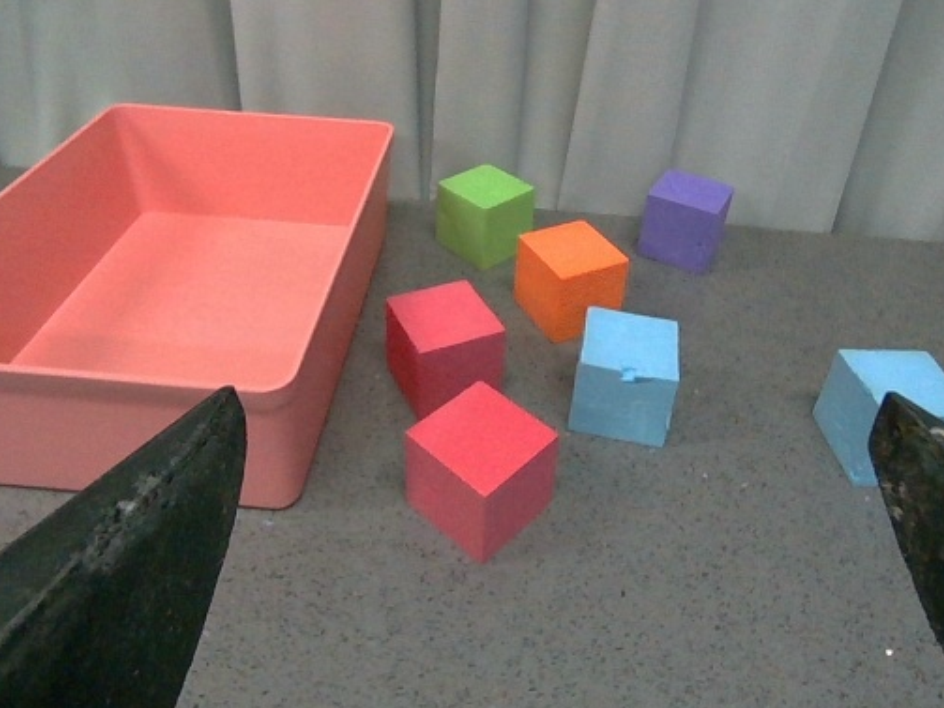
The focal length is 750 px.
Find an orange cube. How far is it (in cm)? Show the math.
Pixel: (569, 269)
Endpoints: (521, 304), (610, 245)
Apparent span = √((610 - 521)² + (304 - 245)²) = 107 px
Actual span ≈ 8.2 cm
Depth = focal length × actual span / apparent span = 750 × 8.2 / 107 = 57.5 cm
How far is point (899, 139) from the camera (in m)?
0.68
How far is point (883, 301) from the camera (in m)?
0.63
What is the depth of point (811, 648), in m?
0.37
